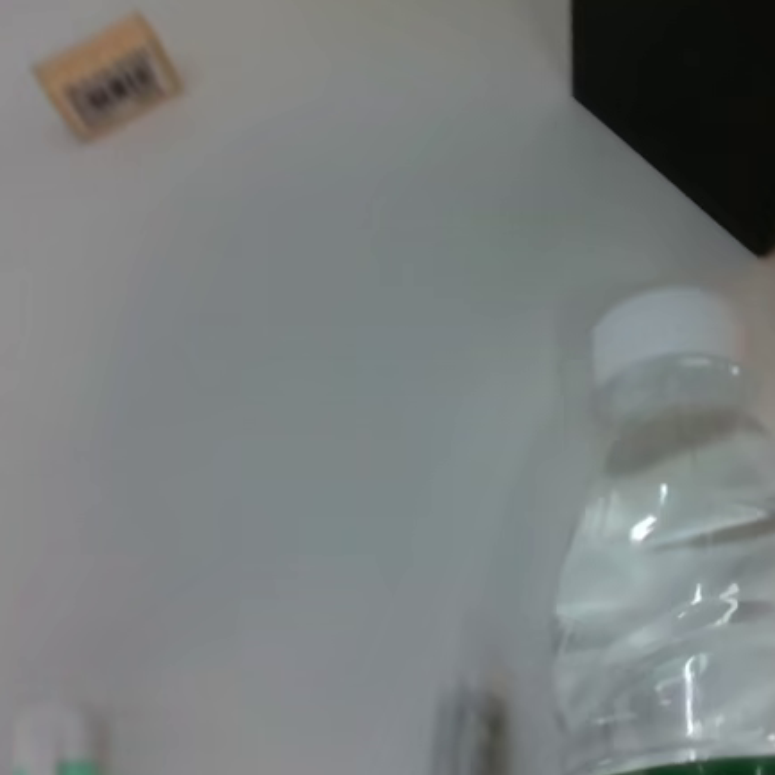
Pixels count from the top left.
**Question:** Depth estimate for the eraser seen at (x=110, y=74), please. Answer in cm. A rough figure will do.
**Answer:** 28 cm

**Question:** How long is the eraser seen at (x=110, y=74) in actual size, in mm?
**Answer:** 32 mm

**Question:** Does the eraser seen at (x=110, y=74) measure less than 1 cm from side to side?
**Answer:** no

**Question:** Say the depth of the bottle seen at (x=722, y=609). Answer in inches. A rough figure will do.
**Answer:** 7 in

